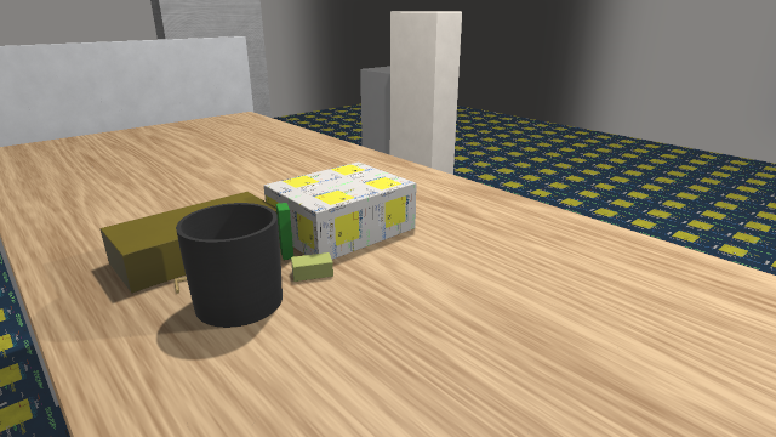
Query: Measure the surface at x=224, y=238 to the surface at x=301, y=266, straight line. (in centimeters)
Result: 10 centimeters
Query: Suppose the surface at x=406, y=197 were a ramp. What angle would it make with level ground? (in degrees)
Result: 90°
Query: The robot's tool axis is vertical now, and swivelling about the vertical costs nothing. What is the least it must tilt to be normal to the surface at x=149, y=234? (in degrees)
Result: 0°
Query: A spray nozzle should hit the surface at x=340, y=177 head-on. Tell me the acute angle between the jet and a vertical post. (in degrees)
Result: 0°
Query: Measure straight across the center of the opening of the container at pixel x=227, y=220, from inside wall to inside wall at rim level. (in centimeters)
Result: 10 centimeters
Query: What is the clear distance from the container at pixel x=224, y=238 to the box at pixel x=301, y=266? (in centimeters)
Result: 2 centimeters
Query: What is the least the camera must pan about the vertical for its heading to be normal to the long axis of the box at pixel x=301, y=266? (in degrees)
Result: 16°
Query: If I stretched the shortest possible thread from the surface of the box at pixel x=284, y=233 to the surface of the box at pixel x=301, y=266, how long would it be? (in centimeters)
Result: 4 centimeters
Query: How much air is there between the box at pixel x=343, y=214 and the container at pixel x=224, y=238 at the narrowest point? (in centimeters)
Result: 7 centimeters
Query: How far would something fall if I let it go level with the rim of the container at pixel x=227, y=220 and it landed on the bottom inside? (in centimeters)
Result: 10 centimeters
